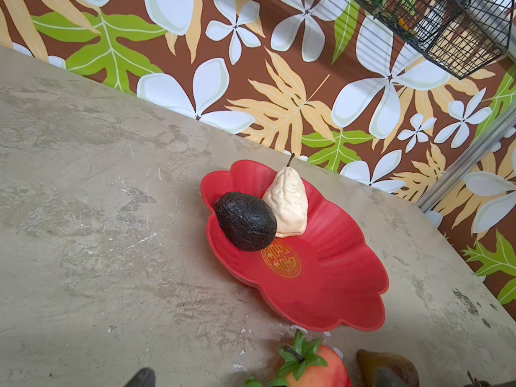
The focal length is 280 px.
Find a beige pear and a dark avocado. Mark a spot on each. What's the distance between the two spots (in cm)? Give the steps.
Beige pear: pixel (284, 196), depth ~ 35.4 cm
Dark avocado: pixel (248, 223), depth ~ 31.0 cm
Offset across the image ~ 5.3 cm
Depth offset = 35.4 - 31.0 = 4.4 cm
Distance = sqrt(offset across the image**2 + depth offset**2) = sqrt(5.3**2 + 4.4**2) = 6.9 cm
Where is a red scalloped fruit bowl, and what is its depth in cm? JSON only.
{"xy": [318, 275], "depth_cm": 38.2}
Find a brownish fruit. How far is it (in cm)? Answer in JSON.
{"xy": [373, 360], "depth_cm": 28.8}
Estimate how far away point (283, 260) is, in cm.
36.8
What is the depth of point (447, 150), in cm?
78.3
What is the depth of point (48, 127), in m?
0.333
